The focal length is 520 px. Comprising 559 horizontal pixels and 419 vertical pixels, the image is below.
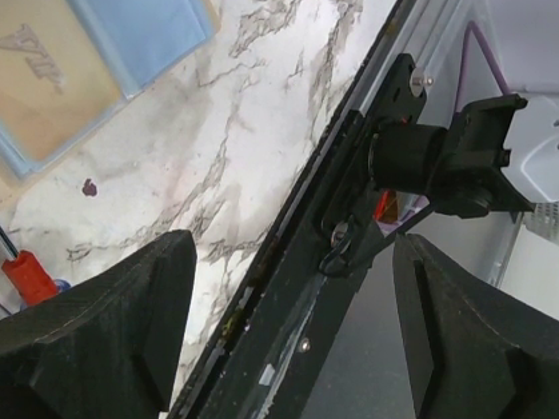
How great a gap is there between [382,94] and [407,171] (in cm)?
8.0

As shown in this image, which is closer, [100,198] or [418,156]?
[100,198]

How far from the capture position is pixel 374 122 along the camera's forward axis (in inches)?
18.11

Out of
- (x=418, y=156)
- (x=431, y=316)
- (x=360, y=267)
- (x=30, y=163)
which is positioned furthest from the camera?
(x=360, y=267)

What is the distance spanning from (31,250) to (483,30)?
58.9 centimetres

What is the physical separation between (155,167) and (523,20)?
551 millimetres

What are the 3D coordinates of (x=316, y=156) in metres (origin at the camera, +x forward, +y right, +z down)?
(0.420, 0.031, -0.043)

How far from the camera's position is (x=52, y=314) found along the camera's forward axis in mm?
90

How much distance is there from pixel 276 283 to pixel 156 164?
154 mm

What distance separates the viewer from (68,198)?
26.6cm

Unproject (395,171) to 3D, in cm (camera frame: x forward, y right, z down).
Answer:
(44.2, 10.0, -3.3)

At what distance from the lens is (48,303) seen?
0.096 meters

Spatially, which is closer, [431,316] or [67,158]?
[431,316]

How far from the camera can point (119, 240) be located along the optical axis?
0.965 feet

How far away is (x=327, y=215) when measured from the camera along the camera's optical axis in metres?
0.433

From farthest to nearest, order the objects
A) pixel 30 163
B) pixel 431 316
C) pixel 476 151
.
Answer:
1. pixel 476 151
2. pixel 30 163
3. pixel 431 316

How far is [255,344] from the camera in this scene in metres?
0.406

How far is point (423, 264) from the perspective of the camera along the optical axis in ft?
0.371

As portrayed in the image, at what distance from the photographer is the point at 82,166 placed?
26.7cm

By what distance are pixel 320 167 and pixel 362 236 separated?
0.096m

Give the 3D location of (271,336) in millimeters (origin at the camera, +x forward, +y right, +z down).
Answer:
(419, -6, 100)

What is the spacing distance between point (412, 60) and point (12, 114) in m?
0.378
